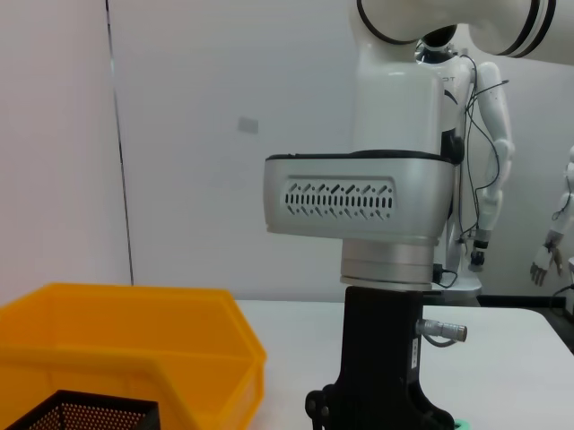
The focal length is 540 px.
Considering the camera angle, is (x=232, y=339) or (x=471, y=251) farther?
(x=471, y=251)

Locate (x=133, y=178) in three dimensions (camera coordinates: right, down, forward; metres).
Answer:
(-0.223, -0.058, 0.828)

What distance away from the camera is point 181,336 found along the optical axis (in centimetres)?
50.3

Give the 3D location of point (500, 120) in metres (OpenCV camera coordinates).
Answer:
(0.858, -0.378, 2.150)

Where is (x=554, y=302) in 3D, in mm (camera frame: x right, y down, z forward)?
(1370, 428, 2761)

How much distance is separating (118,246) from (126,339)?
32.8 centimetres

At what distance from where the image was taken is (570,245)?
2595 mm

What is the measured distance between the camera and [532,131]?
2.547 metres

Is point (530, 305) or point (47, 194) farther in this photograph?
point (530, 305)

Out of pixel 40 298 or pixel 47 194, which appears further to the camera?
pixel 47 194

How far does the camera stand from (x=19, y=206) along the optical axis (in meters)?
0.609

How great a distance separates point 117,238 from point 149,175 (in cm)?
10.7

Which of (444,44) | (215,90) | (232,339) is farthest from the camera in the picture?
(444,44)

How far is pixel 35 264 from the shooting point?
0.636 meters

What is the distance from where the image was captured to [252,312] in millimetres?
774

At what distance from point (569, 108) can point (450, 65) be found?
727 mm

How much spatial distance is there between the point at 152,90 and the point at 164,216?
18.6 cm

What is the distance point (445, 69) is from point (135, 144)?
5.491 feet

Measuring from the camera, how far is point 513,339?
0.653 m

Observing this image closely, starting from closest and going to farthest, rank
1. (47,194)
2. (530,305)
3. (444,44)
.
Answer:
(47,194) → (444,44) → (530,305)

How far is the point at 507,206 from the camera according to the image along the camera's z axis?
2.658 m

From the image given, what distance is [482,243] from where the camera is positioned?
2274 millimetres

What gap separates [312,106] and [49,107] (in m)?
0.340
